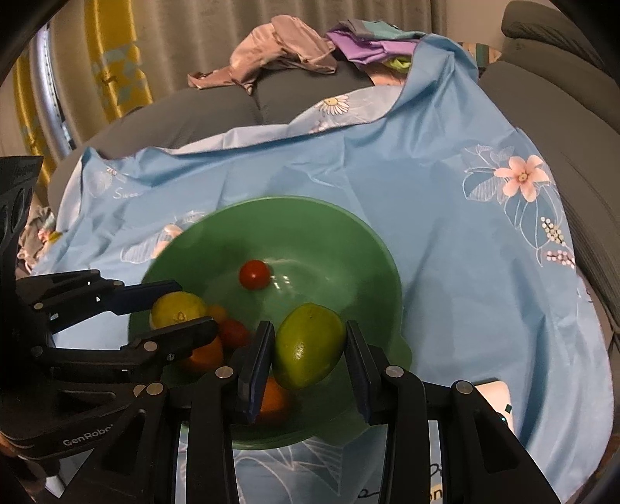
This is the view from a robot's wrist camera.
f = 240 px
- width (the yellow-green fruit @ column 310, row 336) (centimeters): 3.1
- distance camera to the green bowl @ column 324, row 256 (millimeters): 228
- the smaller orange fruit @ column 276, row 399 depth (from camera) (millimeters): 146
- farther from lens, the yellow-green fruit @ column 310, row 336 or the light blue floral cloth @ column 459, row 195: light blue floral cloth
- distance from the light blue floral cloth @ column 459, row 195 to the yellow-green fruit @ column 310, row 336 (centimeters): 38.2
